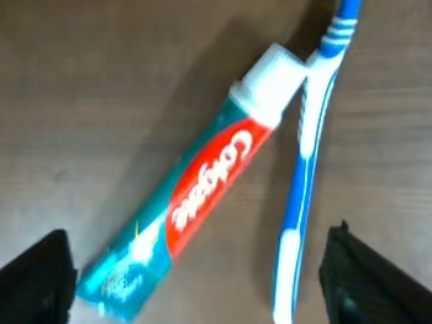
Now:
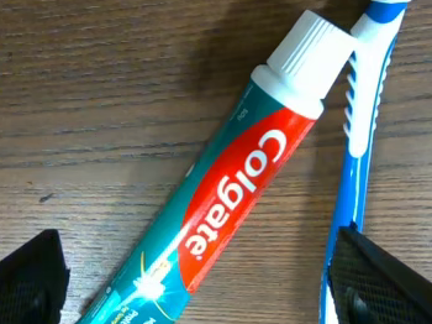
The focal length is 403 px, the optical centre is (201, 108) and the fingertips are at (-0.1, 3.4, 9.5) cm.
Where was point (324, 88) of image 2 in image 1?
[282, 104]
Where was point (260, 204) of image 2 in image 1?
[231, 189]
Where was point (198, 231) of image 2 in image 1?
[181, 209]
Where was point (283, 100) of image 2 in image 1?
[250, 111]
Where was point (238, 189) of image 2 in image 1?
[214, 177]
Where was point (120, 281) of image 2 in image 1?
[117, 244]
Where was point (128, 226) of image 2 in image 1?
[125, 200]
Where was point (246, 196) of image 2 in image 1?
[219, 182]
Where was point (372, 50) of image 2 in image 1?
[319, 77]
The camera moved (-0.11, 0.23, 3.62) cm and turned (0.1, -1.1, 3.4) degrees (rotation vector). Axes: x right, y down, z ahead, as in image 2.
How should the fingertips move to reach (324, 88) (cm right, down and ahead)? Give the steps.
Match in image 1: (282, 104)
Lens distortion: small
Corrected for the turn = (282, 104) rotated by (-0.1, 1.1, -3.4) degrees = (290, 100)
Parallax in x = 290 − 324 = -34 px
Pixels from centre = 290 − 201 = 89 px
Depth = (focal length × move right − pixels from centre × move ahead) ÷ parallax = (403 × (-0.11) − 89 × 3.62) ÷ (-34) = (-44.33 − 322.18) ÷ (-34) = -366.51 ÷ (-34) = 10.8 cm
Right of the camera = (x − centre x) × depth ÷ focal length = (324 − 201) × 10.8 ÷ 403 = 3.3 cm
Down from the camera = (y − centre y) × depth ÷ focal length = (88 − 108) × 10.8 ÷ 403 = -0.5 cm
From the fingertips = (right, down, depth) − fingertips = (3.3, -0.5, 10.8) − (-0.1, 3.4, 9.5) = (3.4, -3.9, 1.3) cm
Would closing now pinch that exact spot? no
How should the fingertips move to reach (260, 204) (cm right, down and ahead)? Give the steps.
Match in image 1: (231, 189)
Lens distortion: small
Corrected for the turn = (231, 189) rotated by (-0.1, 1.1, -3.4) degrees = (244, 188)
Parallax in x = 244 − 260 = -16 px
Pixels from centre = 244 − 201 = 43 px
Depth = (focal length × move right − pixels from centre × move ahead) ÷ parallax = (403 × (-0.11) − 43 × 3.62) ÷ (-16) = (-44.33 − 155.66) ÷ (-16) = -199.99 ÷ (-16) = 12.5 cm
Right of the camera = (x − centre x) × depth ÷ focal length = (260 − 201) × 12.5 ÷ 403 = 1.8 cm
Down from the camera = (y − centre y) × depth ÷ focal length = (204 − 108) × 12.5 ÷ 403 = 3.0 cm
From the fingertips = (right, down, depth) − fingertips = (1.8, 3.0, 12.5) − (-0.1, 3.4, 9.5) = (1.9, -0.4, 3.0) cm
Would closing now pinch that exact spot? no
